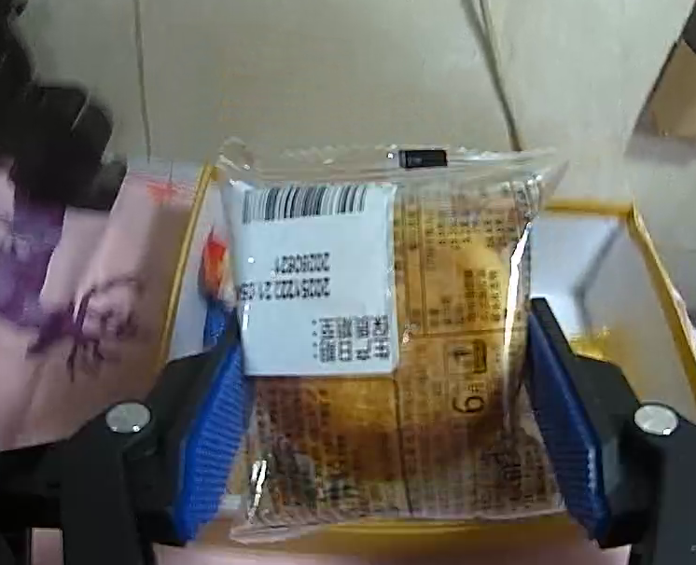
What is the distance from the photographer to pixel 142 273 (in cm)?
45.9

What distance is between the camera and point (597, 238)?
427 mm

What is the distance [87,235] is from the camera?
0.47m

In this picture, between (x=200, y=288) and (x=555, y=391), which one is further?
(x=200, y=288)

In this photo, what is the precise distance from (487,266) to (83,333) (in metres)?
0.39

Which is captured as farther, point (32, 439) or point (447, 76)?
point (447, 76)

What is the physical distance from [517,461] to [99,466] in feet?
0.25

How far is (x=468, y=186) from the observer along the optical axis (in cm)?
10.8

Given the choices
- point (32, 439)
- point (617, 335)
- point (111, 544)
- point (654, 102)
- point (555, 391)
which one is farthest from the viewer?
point (654, 102)

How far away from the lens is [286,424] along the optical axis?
10.9 cm

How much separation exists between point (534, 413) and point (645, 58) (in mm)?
462

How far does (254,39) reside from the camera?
0.44m

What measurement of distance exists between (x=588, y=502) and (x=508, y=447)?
36mm

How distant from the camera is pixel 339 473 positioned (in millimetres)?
110

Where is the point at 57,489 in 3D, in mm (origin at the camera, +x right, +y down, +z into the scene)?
(-42, 32, 73)

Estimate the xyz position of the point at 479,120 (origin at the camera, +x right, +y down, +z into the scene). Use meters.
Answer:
(0.120, -0.146, 0.500)

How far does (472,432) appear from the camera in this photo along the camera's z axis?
0.11 metres

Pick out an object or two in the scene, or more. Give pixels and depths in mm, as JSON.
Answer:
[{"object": "cake packet", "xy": [390, 343], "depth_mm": 103}, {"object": "yellow box", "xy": [665, 287], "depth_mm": 357}]
